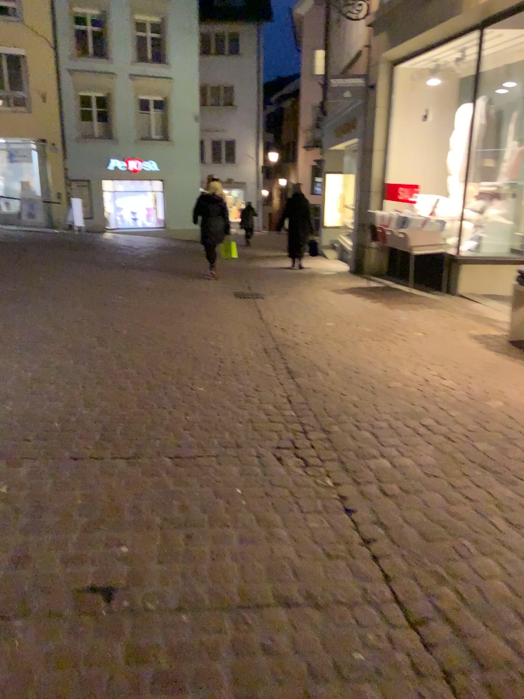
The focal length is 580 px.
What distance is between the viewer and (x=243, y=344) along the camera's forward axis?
482 centimetres

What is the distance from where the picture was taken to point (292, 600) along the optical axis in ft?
6.10

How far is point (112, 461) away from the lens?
269 centimetres

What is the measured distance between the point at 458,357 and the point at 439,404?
1.03 meters

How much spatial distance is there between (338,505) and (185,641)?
97 cm

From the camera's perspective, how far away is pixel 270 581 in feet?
6.37

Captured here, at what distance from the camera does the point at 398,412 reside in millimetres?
3430

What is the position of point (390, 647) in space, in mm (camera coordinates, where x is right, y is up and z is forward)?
(378, -892, 1689)

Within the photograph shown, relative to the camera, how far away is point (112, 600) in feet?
5.92

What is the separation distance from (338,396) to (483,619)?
198cm

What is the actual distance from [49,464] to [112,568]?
0.84 m

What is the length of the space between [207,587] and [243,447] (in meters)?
1.07

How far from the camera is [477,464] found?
280 centimetres

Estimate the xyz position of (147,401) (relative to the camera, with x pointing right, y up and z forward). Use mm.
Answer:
(-683, -358, 3477)

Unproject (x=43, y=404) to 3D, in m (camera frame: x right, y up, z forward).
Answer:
(-1.25, -0.36, 3.31)

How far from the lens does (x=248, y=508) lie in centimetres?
238

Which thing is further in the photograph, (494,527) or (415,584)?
(494,527)

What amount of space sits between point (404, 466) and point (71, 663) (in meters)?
1.73

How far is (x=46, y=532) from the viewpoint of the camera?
6.98 feet
